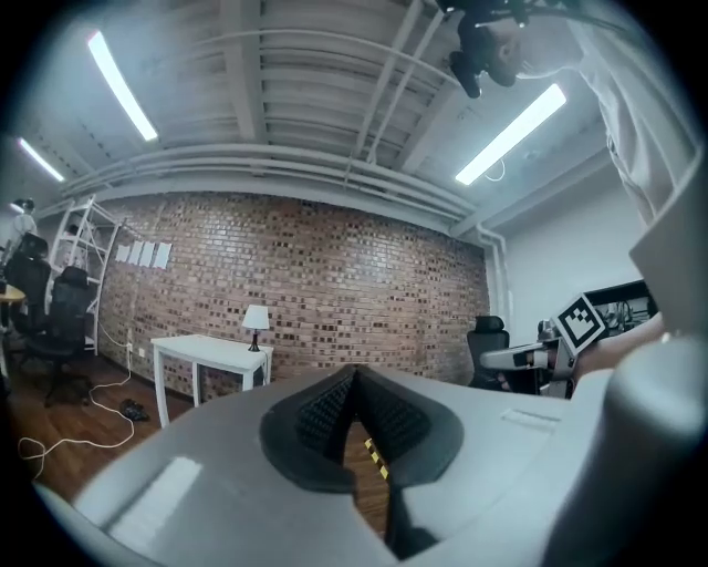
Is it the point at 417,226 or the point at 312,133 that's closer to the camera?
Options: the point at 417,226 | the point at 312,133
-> the point at 312,133
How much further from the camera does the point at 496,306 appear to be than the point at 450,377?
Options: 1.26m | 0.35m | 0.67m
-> 0.35m
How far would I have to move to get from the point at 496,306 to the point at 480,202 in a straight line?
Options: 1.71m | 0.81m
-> 1.71m
